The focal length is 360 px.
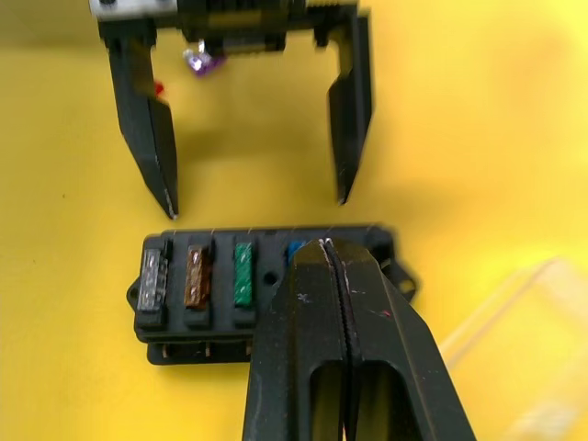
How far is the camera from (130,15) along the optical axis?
132mm

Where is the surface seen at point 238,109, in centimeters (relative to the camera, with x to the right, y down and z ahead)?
(-2.8, -5.6, 18.5)

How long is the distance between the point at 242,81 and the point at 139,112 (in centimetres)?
6.8

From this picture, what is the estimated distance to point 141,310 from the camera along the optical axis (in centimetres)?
11.9

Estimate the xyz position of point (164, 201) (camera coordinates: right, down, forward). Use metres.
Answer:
(-0.054, -0.007, 0.153)

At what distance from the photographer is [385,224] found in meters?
0.164

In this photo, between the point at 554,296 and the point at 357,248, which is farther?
the point at 554,296

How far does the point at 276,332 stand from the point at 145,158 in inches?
4.30

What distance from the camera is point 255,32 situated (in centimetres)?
14.7

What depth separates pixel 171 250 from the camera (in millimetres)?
132

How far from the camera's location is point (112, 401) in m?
0.135

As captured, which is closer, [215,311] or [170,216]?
[215,311]

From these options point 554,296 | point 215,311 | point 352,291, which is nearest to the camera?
point 352,291

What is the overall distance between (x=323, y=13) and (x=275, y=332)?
131mm

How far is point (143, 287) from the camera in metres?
0.123

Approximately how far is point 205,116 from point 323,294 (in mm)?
143

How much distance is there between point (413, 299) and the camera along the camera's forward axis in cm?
13.8

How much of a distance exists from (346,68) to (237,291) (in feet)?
0.324

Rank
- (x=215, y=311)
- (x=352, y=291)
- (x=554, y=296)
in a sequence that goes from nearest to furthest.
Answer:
(x=352, y=291)
(x=215, y=311)
(x=554, y=296)

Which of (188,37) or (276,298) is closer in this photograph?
(276,298)

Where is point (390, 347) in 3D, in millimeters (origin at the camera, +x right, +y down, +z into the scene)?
(16, 21, 59)

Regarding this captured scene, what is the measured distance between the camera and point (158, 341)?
0.124 meters
